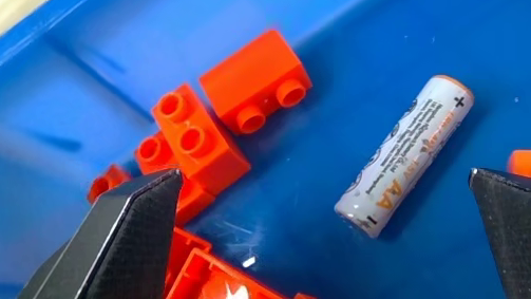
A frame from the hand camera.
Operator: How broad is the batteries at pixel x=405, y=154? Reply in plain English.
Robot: About 1.5cm across.
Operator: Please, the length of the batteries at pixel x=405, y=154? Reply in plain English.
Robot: 5.6cm, roughly.
